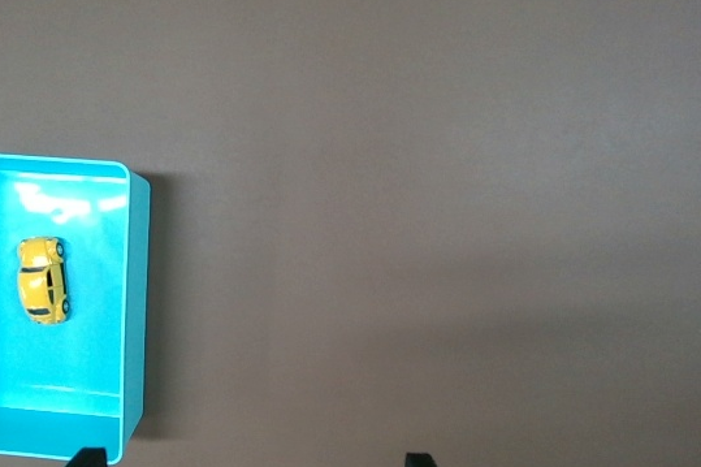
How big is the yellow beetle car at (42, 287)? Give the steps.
Real size ≈ 10.1 cm
Endpoints: (37, 237), (46, 322)
Size in the image = √((46 − 37)² + (322 − 237)²) = 85 px
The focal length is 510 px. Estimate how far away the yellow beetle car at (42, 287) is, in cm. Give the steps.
Distance from the camera = focal length × real size / size in the image = 510 × 10.1 / 85 = 60.6 cm
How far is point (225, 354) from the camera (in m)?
0.625
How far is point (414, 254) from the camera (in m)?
0.602
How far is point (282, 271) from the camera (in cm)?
60.9
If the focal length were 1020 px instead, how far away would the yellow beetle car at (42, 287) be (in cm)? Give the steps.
Distance from the camera = focal length × real size / size in the image = 1020 × 10.1 / 85 = 121.2 cm
